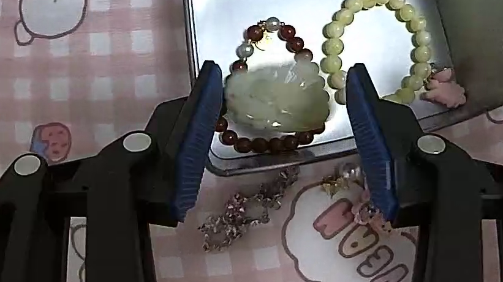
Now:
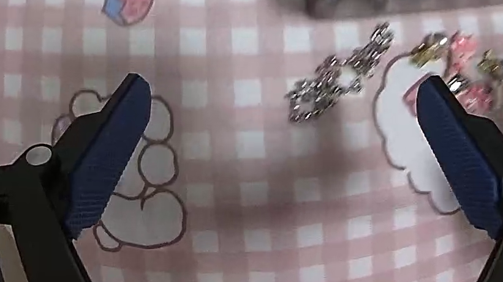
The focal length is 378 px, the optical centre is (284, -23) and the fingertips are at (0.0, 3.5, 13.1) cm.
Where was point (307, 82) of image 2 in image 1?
[215, 217]
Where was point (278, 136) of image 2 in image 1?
[194, 260]
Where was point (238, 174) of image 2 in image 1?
out of view
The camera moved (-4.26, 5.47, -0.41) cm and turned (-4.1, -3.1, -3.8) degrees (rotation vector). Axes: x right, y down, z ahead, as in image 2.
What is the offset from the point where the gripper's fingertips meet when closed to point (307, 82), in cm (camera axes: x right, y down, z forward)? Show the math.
In image 1: (215, 217)
Lens distortion: too large to triangulate
Estimated depth ≈ 16.8 cm
Right of the camera ≈ 1.1 cm
Down from the camera ≈ 4.8 cm
Offset = (right, down, depth) - fingertips = (1.1, 4.8, 16.8) - (0.0, 3.5, 13.1) = (1.1, 1.3, 3.7) cm
Would closing now pinch that exact spot? no
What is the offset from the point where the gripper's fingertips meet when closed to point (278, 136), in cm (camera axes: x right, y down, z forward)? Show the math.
In image 1: (194, 260)
Lens distortion: too large to triangulate
Estimated depth ≈ 15.9 cm
Right of the camera ≈ -0.3 cm
Down from the camera ≈ 7.1 cm
Offset = (right, down, depth) - fingertips = (-0.3, 7.1, 15.9) - (0.0, 3.5, 13.1) = (-0.3, 3.6, 2.8) cm
Would closing now pinch that exact spot? no
